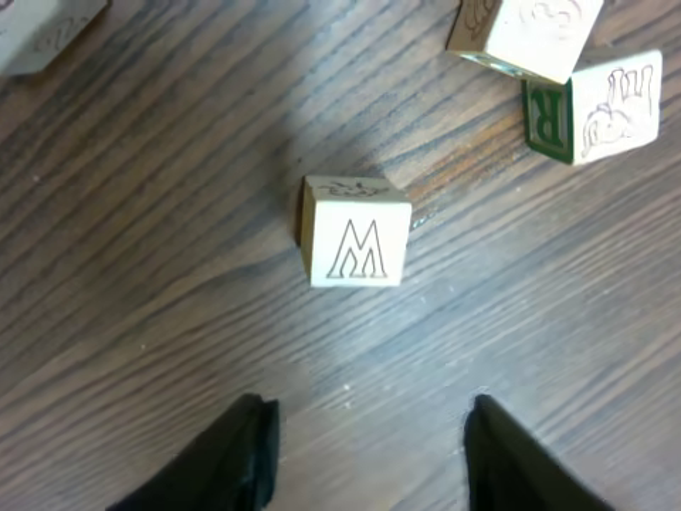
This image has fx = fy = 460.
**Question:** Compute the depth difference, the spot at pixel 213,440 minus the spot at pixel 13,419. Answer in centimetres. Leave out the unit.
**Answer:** -11.2

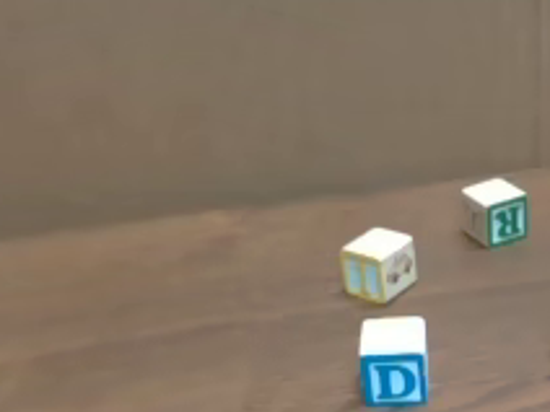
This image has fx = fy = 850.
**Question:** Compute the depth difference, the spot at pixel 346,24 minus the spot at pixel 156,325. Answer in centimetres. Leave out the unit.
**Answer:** 10.3

